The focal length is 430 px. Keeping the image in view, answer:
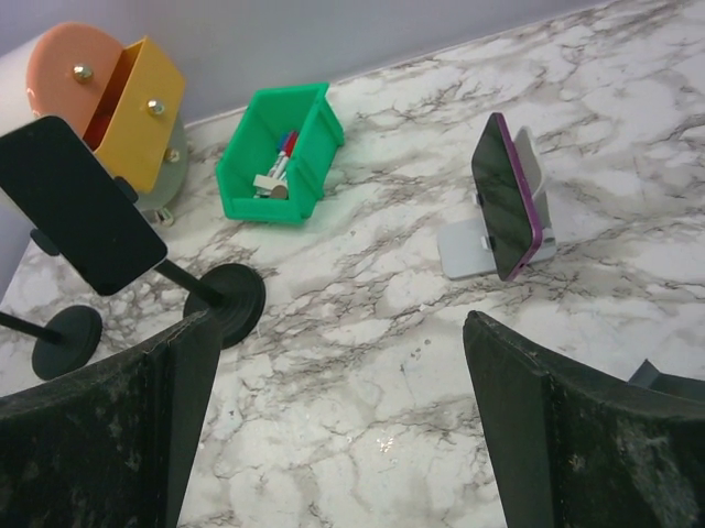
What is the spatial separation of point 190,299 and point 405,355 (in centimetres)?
28.8

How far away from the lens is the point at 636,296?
373 millimetres

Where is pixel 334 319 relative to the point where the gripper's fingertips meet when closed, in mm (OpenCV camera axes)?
(-18, 38, 324)

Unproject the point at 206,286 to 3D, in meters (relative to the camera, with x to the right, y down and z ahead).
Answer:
(-0.172, 0.022, 0.497)

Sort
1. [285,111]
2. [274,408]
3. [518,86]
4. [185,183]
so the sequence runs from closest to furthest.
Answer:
1. [274,408]
2. [518,86]
3. [285,111]
4. [185,183]

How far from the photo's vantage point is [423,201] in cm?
50.4

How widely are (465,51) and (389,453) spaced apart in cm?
53.3

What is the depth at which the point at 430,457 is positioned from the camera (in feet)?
1.226

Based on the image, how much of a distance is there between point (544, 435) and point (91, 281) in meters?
0.375

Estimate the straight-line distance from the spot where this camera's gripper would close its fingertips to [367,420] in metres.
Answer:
0.289

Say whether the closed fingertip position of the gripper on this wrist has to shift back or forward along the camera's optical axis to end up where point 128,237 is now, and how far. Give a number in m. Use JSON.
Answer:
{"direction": "forward", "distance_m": 0.223}

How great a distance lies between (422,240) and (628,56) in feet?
1.066

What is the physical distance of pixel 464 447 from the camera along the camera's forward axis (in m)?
0.368

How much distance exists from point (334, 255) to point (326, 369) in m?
0.136

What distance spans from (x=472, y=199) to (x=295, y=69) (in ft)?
1.238

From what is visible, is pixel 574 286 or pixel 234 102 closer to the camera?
pixel 574 286

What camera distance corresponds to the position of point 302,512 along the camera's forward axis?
0.390m

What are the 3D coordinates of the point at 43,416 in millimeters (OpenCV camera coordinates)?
(-49, 24, 67)

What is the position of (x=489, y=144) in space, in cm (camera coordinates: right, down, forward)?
(12.3, -11.3, 39.7)

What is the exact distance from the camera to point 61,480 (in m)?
0.070

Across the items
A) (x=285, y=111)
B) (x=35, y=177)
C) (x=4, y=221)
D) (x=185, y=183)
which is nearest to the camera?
(x=35, y=177)

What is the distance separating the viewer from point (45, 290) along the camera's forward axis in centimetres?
69.6

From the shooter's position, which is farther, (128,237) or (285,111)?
(285,111)

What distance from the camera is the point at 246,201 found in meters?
0.547

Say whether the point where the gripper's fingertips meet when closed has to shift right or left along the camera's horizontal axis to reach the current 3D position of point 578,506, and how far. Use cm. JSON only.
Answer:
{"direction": "right", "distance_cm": 4.4}

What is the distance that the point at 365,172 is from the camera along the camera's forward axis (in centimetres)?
55.9

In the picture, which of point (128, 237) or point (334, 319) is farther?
point (334, 319)
